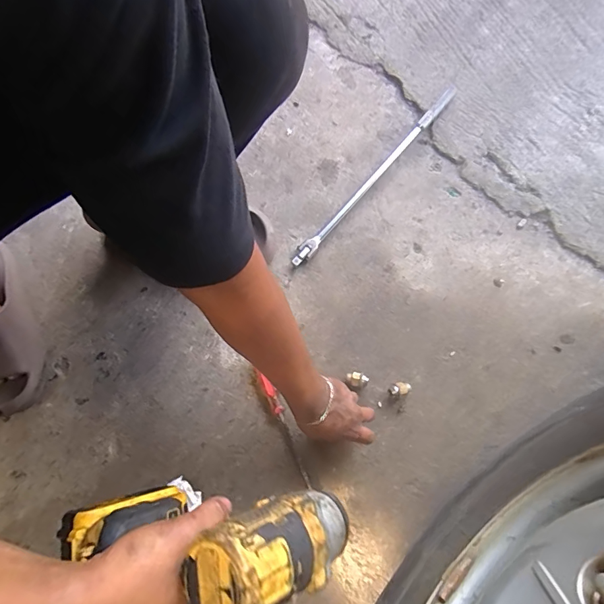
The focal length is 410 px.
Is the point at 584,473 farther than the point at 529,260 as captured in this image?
No

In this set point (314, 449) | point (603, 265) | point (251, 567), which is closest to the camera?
point (251, 567)

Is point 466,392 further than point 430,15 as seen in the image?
No

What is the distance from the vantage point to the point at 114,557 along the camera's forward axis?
0.844 feet

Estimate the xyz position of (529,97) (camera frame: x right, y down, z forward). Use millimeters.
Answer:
(416, -375, 749)

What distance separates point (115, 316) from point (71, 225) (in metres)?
0.18

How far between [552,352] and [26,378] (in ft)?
2.74

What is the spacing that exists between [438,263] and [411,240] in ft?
0.20

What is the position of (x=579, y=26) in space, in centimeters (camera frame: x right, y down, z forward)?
(50.1, -49.6, 73.8)

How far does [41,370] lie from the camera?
640mm

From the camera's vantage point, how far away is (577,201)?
2.369ft

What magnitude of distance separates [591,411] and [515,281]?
0.31 metres

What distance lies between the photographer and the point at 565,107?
73.7 cm

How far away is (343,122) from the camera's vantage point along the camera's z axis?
0.77 metres

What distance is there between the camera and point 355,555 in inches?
23.53

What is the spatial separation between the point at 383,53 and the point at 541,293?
0.53 m

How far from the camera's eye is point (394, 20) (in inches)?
31.18

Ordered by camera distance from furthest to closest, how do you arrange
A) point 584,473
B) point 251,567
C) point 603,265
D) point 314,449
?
point 603,265, point 314,449, point 584,473, point 251,567

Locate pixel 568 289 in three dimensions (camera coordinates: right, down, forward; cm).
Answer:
(45.8, -2.1, 70.4)

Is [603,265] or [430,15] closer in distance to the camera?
[603,265]

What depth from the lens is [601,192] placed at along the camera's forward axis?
0.72 m

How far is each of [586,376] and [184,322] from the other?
66.8 cm

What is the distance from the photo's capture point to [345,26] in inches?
31.44
